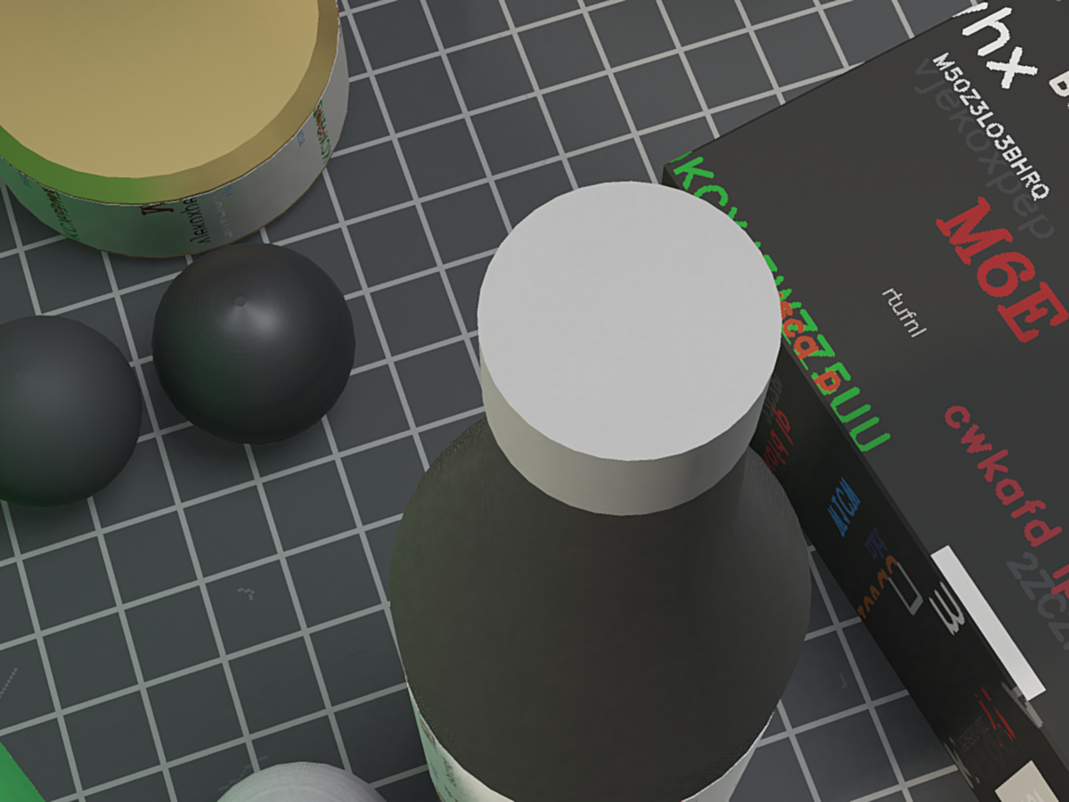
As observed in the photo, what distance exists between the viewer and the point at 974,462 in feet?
1.217

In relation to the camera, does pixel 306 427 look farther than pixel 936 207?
Yes

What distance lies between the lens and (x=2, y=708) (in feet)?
1.365

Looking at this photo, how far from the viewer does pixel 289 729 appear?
1.360 feet

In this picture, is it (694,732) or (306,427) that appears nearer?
(694,732)

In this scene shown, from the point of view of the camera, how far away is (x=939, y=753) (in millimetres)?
413

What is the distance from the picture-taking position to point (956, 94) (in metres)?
0.399

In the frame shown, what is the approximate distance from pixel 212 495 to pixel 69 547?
1.27 inches

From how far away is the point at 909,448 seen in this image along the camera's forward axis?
0.372 meters

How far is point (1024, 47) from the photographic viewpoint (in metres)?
0.403

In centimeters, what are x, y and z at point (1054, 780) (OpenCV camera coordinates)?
(9.4, 6.8, 36.0)

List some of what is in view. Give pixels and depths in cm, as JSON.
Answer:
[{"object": "ball", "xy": [62, 412], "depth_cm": 40.0}]

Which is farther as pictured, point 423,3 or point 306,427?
point 423,3

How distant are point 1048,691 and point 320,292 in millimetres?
165

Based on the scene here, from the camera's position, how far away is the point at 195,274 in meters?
0.410

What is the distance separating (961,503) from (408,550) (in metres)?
0.134

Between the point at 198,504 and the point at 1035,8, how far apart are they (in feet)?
0.671

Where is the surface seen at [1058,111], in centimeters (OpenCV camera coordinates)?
(10.5, -5.8, 39.8)
